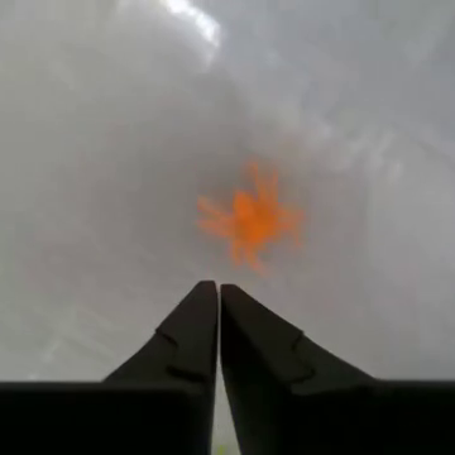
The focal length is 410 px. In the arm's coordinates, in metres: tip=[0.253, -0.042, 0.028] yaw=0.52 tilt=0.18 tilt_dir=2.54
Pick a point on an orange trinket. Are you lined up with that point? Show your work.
Orange trinket: pixel (252, 219)
Going straight down, the gripper lands at: (223, 276)
Gap right in the image ~ 0.008 m
Gap up in the image ~ 0.018 m
Image right, in the arm's axes = (cos(yaw), sin(yaw)) = (cos(0.52), sin(0.52)) = (0.868, 0.497)
Image up, in the arm's axes = (-sin(yaw), cos(yaw)) = (-0.497, 0.868)
Move = gap right * image right + gap up * image up = 0.008 * (0.868, 0.497) + 0.018 * (-0.497, 0.868) = (-0.002, 0.020) m
Goal = tip + move = (0.253, -0.042) + (-0.002, 0.020) = (0.251, -0.022) m
Distance to move = sqrt((-0.002)**2 + 0.020**2) = 0.02010 m
Lined up (within 0.02 m)? 0.02010 >= 0.02, so no
